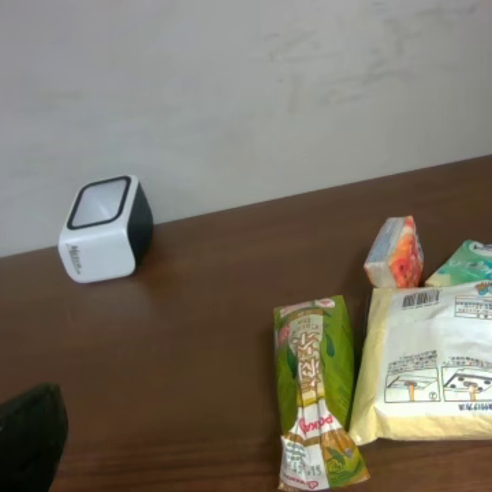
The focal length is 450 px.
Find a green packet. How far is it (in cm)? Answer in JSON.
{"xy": [324, 463], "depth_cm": 22.9}
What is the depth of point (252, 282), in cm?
46.3
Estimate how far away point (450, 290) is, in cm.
30.3
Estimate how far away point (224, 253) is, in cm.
53.2
